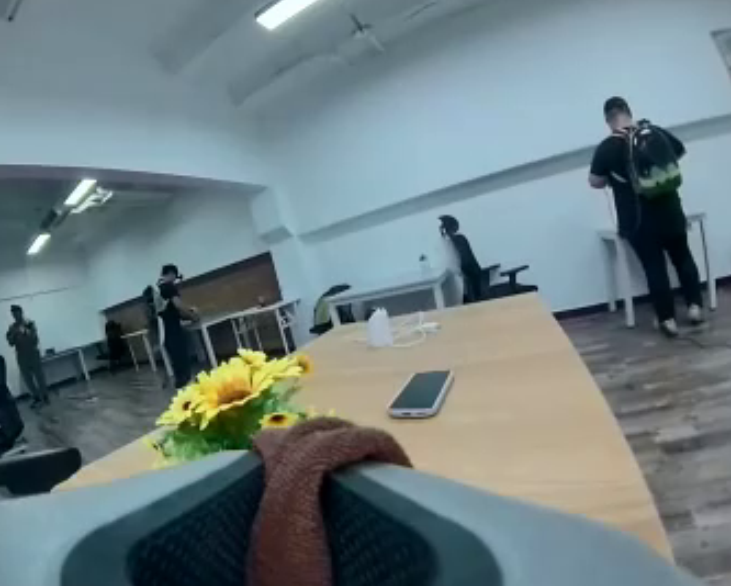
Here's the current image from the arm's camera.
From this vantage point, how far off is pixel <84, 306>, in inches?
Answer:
~184.6 in
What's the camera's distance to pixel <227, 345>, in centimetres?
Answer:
~411.6 cm
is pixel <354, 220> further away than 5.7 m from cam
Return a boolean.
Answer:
False
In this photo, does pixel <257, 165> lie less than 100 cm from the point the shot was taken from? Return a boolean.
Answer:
False
